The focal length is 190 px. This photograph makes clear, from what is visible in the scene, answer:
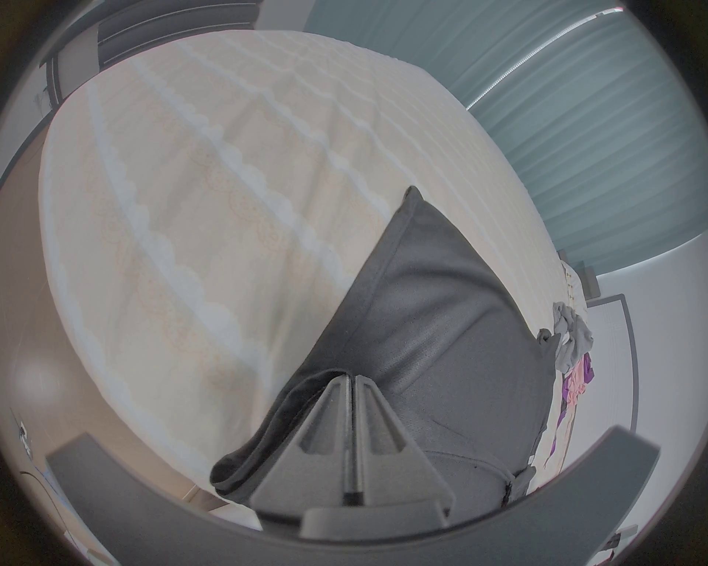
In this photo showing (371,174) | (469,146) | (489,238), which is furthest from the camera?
(469,146)

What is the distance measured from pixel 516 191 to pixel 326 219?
0.822 metres

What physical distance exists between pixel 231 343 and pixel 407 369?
11.6 centimetres

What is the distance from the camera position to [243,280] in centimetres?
10.2

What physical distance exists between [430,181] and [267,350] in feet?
0.830

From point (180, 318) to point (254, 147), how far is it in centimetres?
13.3

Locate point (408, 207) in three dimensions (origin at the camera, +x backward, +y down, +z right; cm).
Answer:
(-17.6, -7.4, 5.4)

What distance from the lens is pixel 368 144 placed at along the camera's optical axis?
180 mm

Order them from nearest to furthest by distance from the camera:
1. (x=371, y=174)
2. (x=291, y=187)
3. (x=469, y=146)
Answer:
(x=291, y=187) → (x=371, y=174) → (x=469, y=146)

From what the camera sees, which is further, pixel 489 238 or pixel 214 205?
pixel 489 238

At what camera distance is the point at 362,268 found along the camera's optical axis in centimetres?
14.0

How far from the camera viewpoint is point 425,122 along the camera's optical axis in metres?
0.286

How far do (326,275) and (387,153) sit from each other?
0.550 ft

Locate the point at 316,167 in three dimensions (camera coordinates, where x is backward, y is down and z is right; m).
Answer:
(-0.142, -0.096, -0.030)

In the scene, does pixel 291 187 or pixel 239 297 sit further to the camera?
pixel 291 187

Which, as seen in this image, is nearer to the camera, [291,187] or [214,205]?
[214,205]

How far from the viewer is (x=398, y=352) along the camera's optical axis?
12.8cm

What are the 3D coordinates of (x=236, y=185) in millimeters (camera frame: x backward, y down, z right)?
(-109, -66, -80)

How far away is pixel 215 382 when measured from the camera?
0.082 meters

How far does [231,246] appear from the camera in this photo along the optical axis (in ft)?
0.334

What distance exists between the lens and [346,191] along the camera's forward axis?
15.0 centimetres

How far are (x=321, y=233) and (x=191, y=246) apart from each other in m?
0.084

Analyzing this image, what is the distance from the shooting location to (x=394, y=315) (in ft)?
0.455
